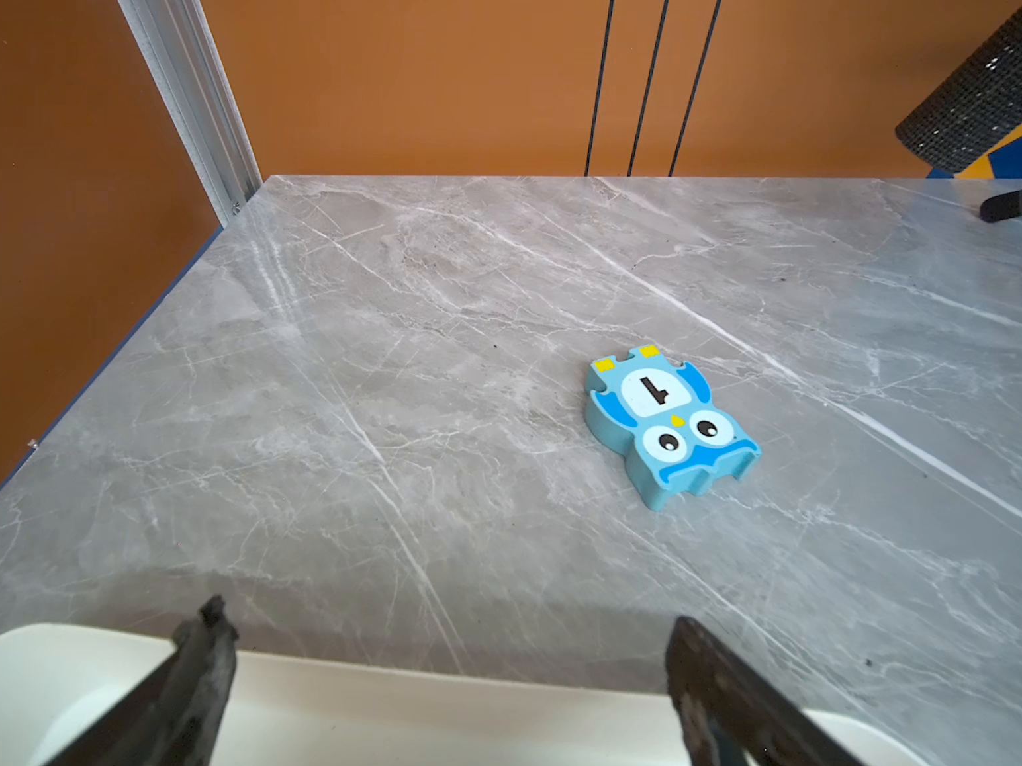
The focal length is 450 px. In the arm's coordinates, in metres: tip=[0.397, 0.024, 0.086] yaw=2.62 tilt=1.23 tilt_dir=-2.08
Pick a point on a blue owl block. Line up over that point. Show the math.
Blue owl block: at (650, 415)
Where the gripper would land: (465, 713)
Error right in the image ≈ 0.085 m
Error up in the image ≈ 0.099 m
Image right, in the arm's axes = (cos(yaw), sin(yaw)) = (cos(2.62), sin(2.62)) = (-0.867, 0.498)
Image up, in the arm's axes = (-sin(yaw), cos(yaw)) = (-0.498, -0.867)
Move = error right · image right + error up · image up = 0.085 · (-0.867, 0.498) + 0.099 · (-0.498, -0.867) = (-0.123, -0.044) m
Target = tip + move = (0.397, 0.024) + (-0.123, -0.044) = (0.274, -0.020) m
Length of the move = √((-0.123)² + (-0.044)²) = 0.131 m
Lined up before the move (within 0.02 m)? 0.131 ≥ 0.02, so no
